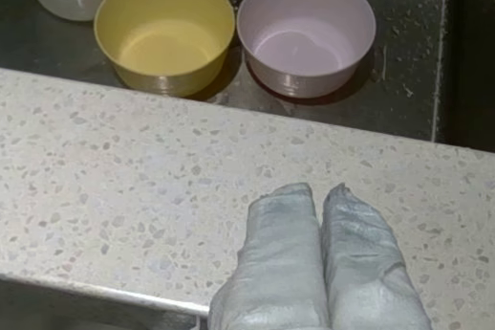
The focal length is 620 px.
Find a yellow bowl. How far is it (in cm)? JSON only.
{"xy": [165, 21], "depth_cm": 51.9}
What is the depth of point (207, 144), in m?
0.237
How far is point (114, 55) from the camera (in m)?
0.498
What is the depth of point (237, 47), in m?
0.521
